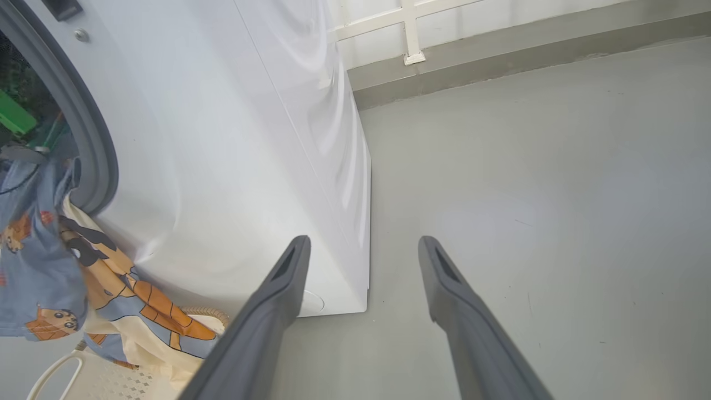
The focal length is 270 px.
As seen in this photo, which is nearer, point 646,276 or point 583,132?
point 646,276

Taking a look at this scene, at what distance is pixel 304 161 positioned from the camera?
0.819 feet

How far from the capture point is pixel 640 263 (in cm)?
34.6

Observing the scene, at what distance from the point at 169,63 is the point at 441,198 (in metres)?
0.48

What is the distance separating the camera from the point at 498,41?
0.81m

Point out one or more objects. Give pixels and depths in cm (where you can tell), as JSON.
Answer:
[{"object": "clothes", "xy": [39, 261]}, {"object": "grey gasket", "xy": [89, 138], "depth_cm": 21.8}]

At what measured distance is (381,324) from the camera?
15.67 inches

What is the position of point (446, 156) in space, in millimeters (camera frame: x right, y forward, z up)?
(209, 617, 98)

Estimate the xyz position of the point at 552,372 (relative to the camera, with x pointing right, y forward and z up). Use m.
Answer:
(0.227, 0.300, -0.199)

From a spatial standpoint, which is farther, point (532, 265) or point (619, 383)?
point (532, 265)

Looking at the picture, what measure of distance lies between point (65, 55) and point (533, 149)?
0.69 metres

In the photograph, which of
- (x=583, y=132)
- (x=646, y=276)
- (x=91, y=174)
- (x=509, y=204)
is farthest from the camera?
(x=583, y=132)

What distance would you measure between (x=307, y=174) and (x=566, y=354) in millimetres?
362

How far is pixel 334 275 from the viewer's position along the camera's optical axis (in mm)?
320

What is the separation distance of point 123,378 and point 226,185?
419 mm

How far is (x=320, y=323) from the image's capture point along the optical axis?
427mm

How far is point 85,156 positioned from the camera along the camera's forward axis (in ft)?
0.76

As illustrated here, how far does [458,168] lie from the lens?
0.58 m
